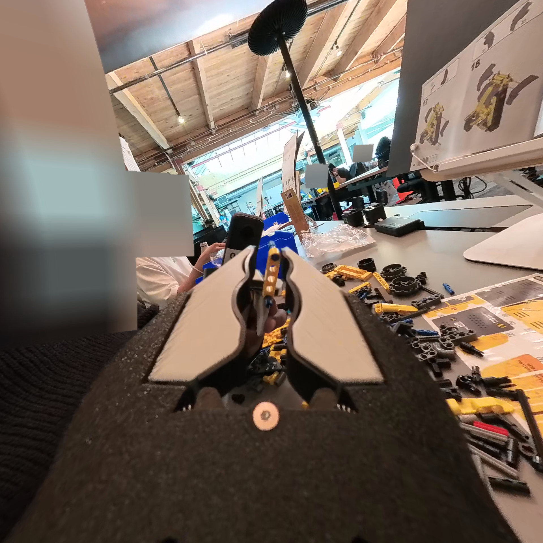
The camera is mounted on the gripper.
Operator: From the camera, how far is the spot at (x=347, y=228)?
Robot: 678 mm.
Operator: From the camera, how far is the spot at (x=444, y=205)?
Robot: 608 mm.
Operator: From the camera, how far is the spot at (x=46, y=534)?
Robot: 39 mm.
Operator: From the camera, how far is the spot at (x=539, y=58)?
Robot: 201 mm.
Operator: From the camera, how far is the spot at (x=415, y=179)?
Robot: 2432 mm.
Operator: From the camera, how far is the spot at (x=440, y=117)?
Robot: 320 mm.
